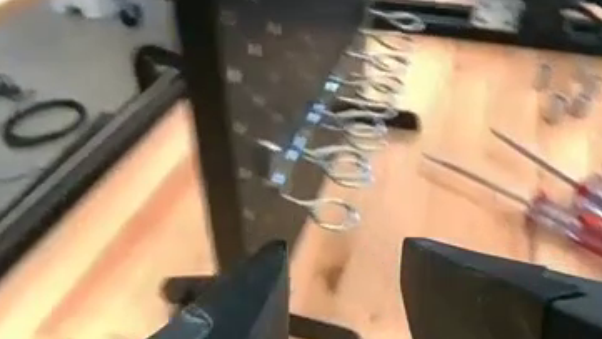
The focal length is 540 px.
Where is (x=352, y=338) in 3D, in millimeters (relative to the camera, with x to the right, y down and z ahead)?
(32, 105, 338)

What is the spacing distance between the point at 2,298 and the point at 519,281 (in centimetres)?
39.9

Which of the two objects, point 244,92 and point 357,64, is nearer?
point 244,92

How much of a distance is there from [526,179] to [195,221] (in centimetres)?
28.6

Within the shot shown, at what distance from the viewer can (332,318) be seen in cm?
36.1

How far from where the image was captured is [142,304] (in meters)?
0.373

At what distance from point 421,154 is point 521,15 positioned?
0.316 meters

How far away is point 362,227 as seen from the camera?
1.404 ft

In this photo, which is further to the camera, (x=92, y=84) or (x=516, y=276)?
(x=92, y=84)

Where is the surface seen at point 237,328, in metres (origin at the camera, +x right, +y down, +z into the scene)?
(-0.008, 0.020, 0.067)

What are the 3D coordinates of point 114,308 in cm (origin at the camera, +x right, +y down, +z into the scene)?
(-12.9, 9.5, 37.2)

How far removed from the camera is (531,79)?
613 millimetres

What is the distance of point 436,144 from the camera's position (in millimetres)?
516

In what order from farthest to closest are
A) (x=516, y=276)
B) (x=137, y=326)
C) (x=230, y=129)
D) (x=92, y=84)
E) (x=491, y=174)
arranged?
(x=92, y=84)
(x=491, y=174)
(x=137, y=326)
(x=230, y=129)
(x=516, y=276)

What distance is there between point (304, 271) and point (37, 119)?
2.420 m

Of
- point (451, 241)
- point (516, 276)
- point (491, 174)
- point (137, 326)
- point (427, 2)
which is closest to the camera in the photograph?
point (516, 276)

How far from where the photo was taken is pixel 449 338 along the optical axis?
86mm

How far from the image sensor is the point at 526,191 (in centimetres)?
45.8

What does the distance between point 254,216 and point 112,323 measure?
0.152 meters

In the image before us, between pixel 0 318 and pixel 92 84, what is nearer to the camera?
pixel 0 318

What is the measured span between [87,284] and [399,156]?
286 mm

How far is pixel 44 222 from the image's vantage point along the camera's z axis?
1.439ft

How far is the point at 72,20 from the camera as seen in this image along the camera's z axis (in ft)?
11.153
